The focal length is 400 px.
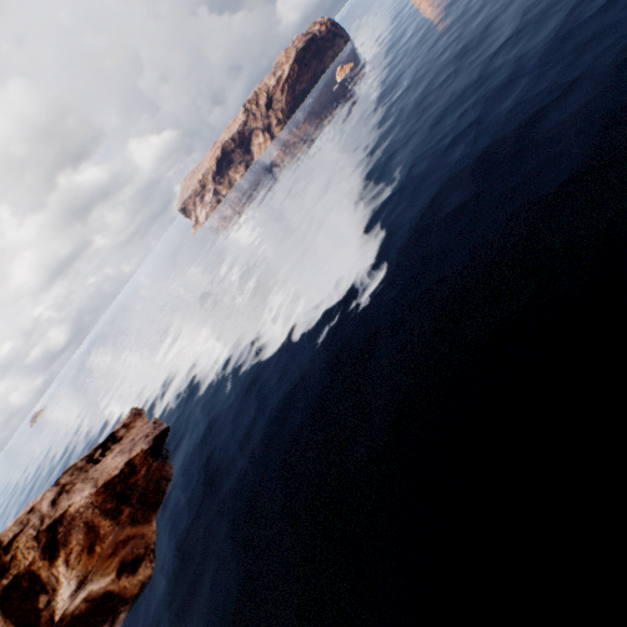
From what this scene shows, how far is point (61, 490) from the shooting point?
4845 centimetres

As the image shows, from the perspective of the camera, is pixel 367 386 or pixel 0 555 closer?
pixel 367 386

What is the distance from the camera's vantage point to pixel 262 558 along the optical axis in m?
23.5

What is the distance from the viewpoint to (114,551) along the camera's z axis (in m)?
41.5

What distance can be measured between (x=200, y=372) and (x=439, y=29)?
213 feet

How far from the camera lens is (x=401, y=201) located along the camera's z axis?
37.7 m

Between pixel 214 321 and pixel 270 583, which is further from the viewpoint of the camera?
pixel 214 321

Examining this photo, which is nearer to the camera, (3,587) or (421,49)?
(3,587)

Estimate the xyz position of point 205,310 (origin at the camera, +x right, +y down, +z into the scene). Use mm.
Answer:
(-19438, -363, 74778)

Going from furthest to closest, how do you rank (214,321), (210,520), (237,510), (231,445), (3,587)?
(214,321) > (3,587) > (231,445) > (210,520) > (237,510)

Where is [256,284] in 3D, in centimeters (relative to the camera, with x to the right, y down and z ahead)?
(-804, -410, 5900)

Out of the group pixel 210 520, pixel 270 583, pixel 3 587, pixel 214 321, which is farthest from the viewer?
pixel 214 321

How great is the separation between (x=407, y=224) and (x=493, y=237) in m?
10.7

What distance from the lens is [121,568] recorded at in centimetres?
3771

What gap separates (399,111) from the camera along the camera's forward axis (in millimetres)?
55136

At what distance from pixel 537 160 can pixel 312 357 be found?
70.4 ft

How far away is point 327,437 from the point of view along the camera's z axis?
83.5 feet

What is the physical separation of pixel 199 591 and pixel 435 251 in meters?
28.3

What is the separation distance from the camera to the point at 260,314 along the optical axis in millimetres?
49875

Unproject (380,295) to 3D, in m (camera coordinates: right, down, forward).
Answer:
(5.25, -1.34, 30.79)

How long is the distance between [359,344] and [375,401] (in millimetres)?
5983

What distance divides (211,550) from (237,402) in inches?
546

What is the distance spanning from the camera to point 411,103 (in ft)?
174
